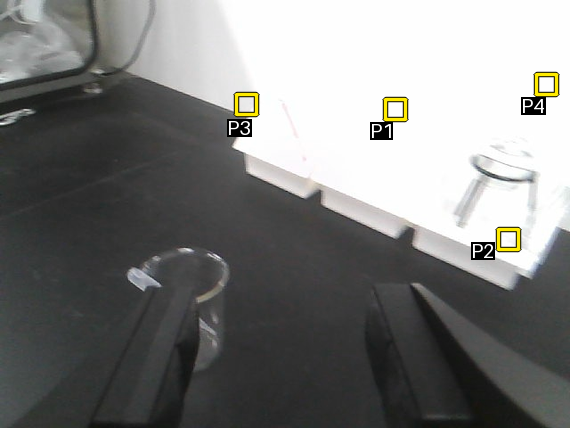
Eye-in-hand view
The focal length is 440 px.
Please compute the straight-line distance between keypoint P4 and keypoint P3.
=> My estimate is 0.598 metres.
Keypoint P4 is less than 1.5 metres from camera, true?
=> yes
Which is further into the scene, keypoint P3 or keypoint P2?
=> Keypoint P3 is further away.
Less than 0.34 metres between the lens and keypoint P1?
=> no
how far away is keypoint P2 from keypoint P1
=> They're about 0.316 metres apart.
